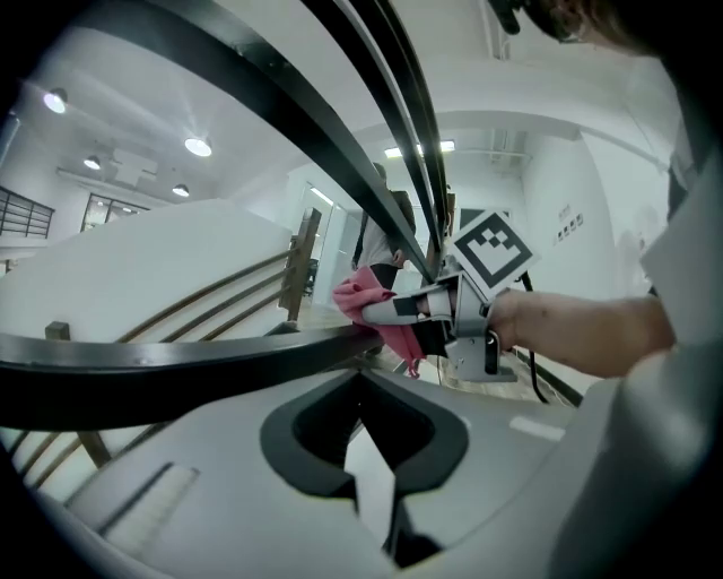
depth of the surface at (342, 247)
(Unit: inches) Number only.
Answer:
144
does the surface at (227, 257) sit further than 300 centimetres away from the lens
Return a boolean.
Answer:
false
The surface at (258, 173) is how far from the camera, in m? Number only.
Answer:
2.37
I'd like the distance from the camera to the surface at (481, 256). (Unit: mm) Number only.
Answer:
137
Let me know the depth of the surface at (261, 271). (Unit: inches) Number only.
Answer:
52
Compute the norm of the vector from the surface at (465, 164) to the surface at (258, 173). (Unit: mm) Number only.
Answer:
3715
